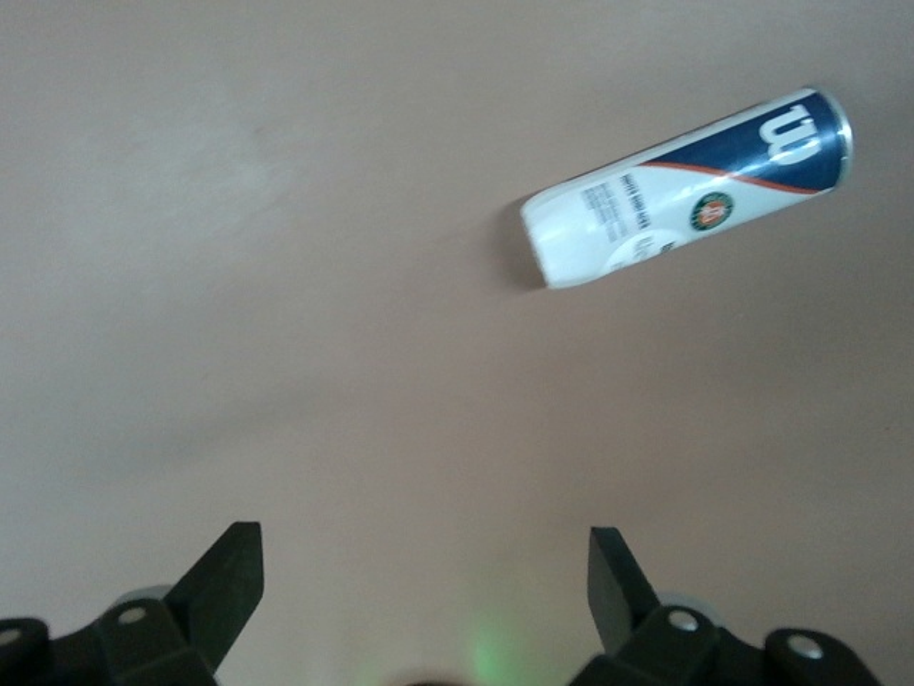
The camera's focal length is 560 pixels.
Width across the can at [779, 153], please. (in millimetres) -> 71
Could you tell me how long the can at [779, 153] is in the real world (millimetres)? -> 213
